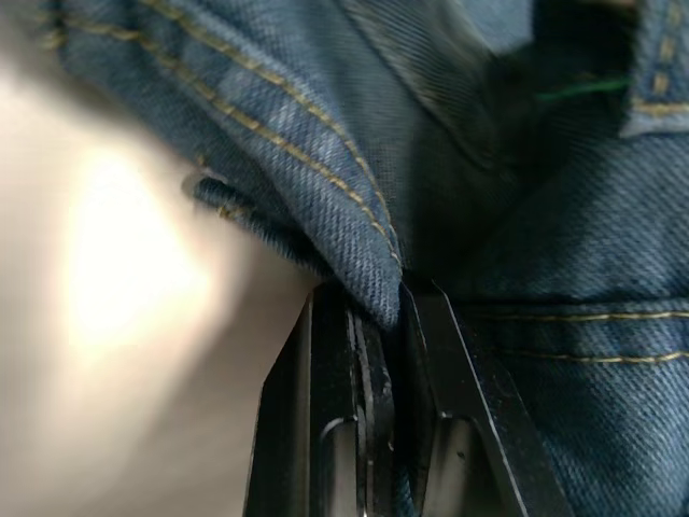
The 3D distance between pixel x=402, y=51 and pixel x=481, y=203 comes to 4 cm.
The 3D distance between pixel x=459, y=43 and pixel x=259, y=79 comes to 6 cm.
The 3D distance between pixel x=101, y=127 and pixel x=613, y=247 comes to 9 cm.
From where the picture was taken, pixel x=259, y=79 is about 6 cm away.
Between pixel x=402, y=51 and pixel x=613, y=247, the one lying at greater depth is pixel x=402, y=51.
